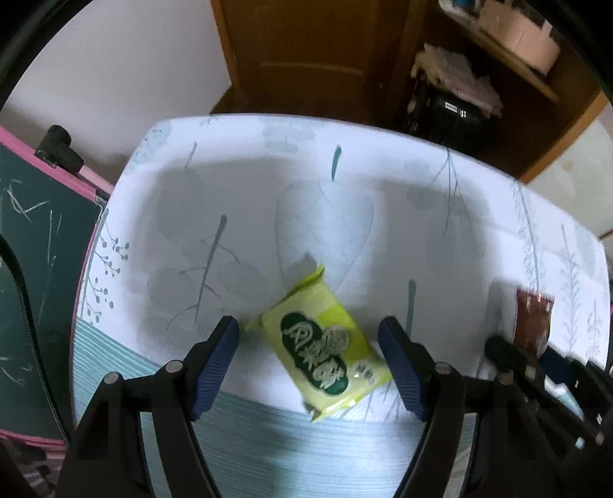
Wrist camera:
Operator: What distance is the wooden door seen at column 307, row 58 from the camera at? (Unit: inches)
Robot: 32.7 inches, roughly.
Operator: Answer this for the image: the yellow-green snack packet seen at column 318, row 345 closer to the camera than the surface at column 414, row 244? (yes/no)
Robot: yes
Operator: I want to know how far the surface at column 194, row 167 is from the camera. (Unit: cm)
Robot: Its depth is about 14.9 centimeters.
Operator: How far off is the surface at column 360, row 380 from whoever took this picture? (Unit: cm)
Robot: Its depth is about 9.6 centimeters.
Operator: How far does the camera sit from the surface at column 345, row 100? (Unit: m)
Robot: Estimated at 1.036 meters.
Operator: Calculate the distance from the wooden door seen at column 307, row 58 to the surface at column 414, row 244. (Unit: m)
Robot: Best guess: 1.196 meters.
